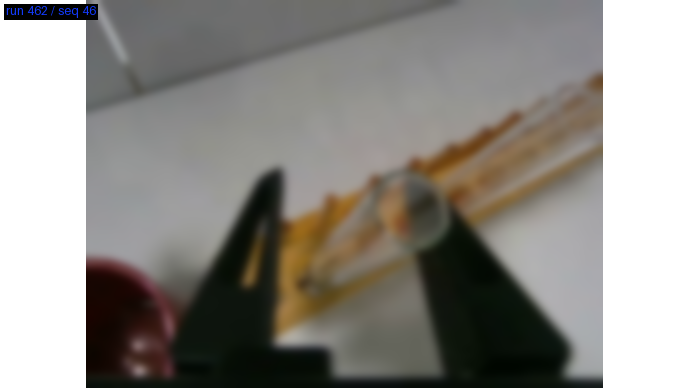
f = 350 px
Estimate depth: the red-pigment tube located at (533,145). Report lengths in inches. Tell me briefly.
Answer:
Somewhere near 4.3 inches.
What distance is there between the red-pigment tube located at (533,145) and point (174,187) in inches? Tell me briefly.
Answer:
The distance is about 9.2 inches.
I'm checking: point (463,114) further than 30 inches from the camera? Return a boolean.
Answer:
false
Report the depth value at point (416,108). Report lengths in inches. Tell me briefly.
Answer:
The depth is 12.9 inches.
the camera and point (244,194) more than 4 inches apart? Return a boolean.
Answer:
true
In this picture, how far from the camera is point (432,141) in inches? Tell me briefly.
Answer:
Around 12.5 inches.
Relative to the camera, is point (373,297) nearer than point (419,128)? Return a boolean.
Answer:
true
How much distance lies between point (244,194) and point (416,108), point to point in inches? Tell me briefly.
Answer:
Straight line: 7.0 inches.
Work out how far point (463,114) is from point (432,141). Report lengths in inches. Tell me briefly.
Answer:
Somewhere around 1.9 inches.
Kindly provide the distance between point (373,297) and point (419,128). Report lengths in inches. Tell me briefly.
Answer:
Roughly 6.2 inches in a straight line.
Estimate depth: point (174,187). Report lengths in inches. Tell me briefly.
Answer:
9.9 inches, roughly.
